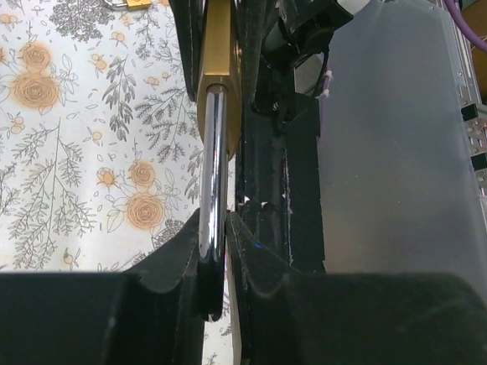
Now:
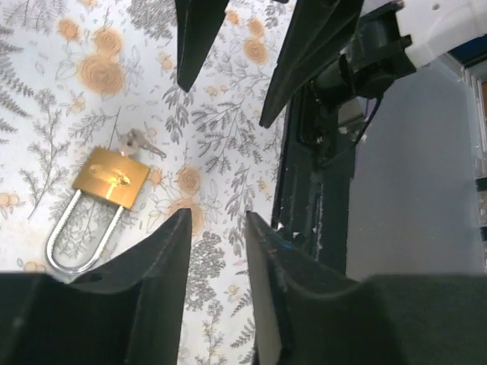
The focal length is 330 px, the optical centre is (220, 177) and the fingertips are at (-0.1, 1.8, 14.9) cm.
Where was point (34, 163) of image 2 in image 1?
out of view
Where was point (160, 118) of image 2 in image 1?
[103, 120]
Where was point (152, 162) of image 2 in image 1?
[102, 164]
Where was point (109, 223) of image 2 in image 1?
[69, 231]
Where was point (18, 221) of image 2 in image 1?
out of view
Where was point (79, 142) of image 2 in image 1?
[25, 161]
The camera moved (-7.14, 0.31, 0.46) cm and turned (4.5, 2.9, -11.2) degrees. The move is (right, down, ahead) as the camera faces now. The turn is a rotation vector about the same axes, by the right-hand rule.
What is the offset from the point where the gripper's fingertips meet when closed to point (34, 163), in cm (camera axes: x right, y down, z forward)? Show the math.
In image 1: out of view, so can't triangulate
Depth by eye ≈ 28.7 cm
Right of the camera = (x - centre x) × depth / focal length = (34 - 220) × 28.7 / 330 = -16.2 cm
Down from the camera = (y - centre y) × depth / focal length = (163 - 177) × 28.7 / 330 = -1.2 cm
From the fingertips = (right, down, depth) - fingertips = (-16.2, -1.2, 28.7) - (-0.1, 1.8, 14.9) = (-16.1, -3.0, 13.8) cm
Would the fingertips close on that exact spot? no
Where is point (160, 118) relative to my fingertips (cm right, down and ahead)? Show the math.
In image 1: (103, 120)
Lens distortion: small
With the camera's turn undone = (103, 120) rotated by (-4.5, -2.9, 11.2) degrees = (97, 122)
Disparity in x = 97 - 160 = -63 px
Pixels from centre = 97 - 220 = -123 px
Depth = (focal length × move right - pixels from centre × move ahead) / disparity = (330 × (-7.14) - (-123) × 0.46) / (-63) = (-2356.2 - (-56.58)) / (-63) = -2299.62 / (-63) = 36.5 cm
Right of the camera = (x - centre x) × depth / focal length = (160 - 220) × 36.5 / 330 = -6.6 cm
Down from the camera = (y - centre y) × depth / focal length = (118 - 177) × 36.5 / 330 = -6.5 cm
From the fingertips = (right, down, depth) - fingertips = (-6.6, -6.5, 36.5) - (-0.1, 1.8, 14.9) = (-6.5, -8.3, 21.6) cm
Would the fingertips close on that exact spot? no
